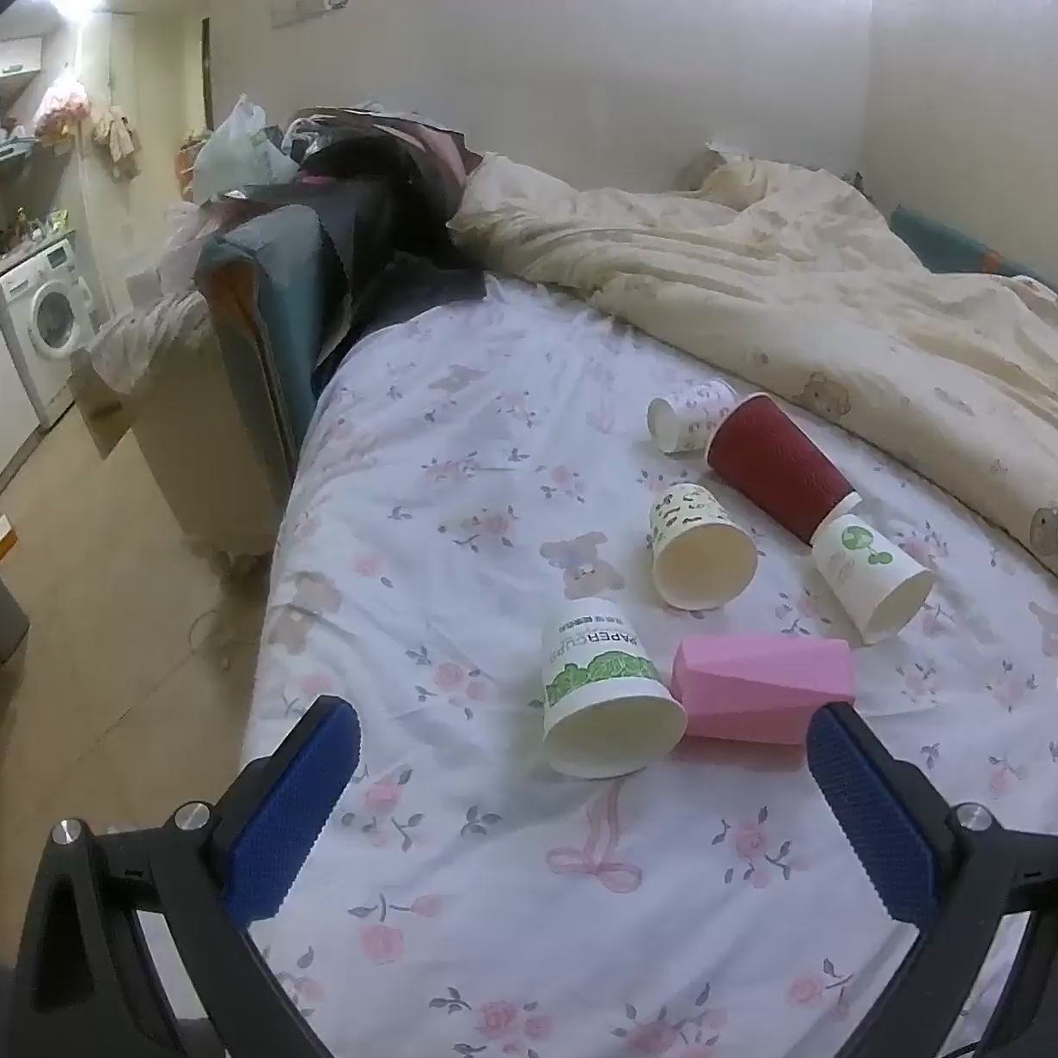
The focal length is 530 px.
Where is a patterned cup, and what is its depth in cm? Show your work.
Position in the image: (700, 547)
Edges: (650, 546), (755, 546)
Size in pixels = 755 - 650 = 105 px
Physical size ~ 6.8 cm
Depth = focal length * physical size / size in pixels = 530 * 6.8 / 105 = 34.3 cm
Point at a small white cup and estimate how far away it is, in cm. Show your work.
Position in the image: (691, 413)
Edges: (688, 386), (703, 450)
Size in pixels = sqrt((703 - 688)**2 + (450 - 386)**2) = 66 px
Physical size ~ 6.0 cm
Depth = focal length * physical size / size in pixels = 530 * 6.0 / 66 = 48.2 cm
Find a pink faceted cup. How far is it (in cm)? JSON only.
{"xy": [764, 688], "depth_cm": 25.5}
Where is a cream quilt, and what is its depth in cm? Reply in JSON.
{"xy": [880, 284], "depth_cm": 74.8}
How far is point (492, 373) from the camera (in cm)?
54.5
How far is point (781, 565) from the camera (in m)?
0.39
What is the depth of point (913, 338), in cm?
61.8
